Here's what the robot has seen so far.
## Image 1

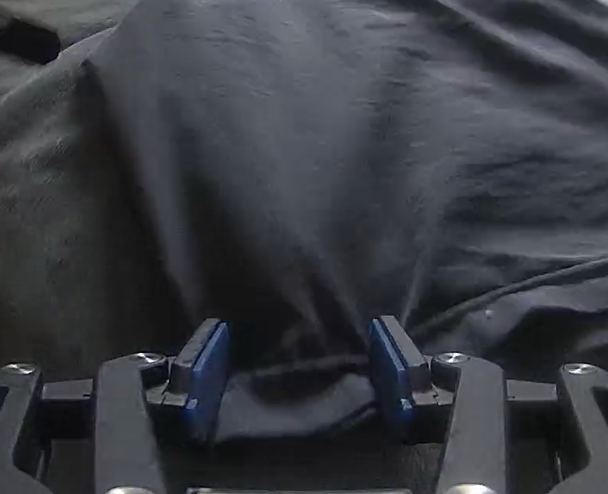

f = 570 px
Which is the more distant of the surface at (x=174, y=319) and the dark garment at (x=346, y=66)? the dark garment at (x=346, y=66)
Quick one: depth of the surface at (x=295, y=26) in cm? 26.5 centimeters
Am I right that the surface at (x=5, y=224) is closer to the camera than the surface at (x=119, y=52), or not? yep
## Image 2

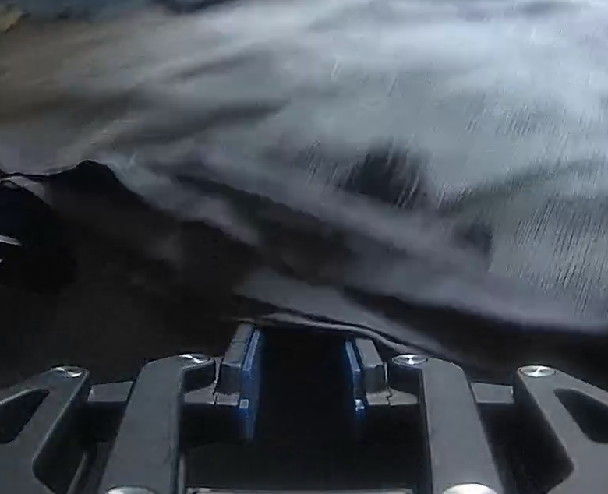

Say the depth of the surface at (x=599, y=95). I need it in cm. 30.9 centimeters
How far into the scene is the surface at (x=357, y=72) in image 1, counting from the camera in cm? 24.6 centimeters
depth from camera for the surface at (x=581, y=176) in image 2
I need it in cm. 25.4 centimeters
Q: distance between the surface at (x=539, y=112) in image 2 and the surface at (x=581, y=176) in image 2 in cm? 6.2 centimeters
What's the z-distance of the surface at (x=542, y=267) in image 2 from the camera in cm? 21.2 centimeters
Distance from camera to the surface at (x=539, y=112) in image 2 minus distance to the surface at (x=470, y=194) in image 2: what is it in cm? 4.8 centimeters
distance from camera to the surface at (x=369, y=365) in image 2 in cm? 10.0 centimeters
